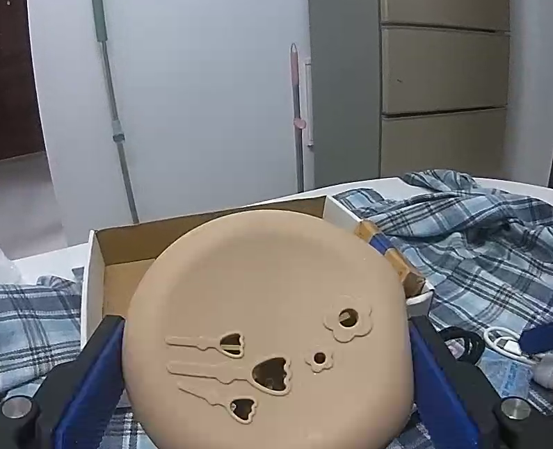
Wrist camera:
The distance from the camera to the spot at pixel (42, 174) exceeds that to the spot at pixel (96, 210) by 1.7 m.
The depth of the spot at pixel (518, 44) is 1.3 m.
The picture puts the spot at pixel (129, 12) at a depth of 1.2 m.
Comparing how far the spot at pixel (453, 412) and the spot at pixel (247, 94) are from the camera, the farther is the spot at pixel (247, 94).
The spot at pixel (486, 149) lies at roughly 1.3 m from the camera.
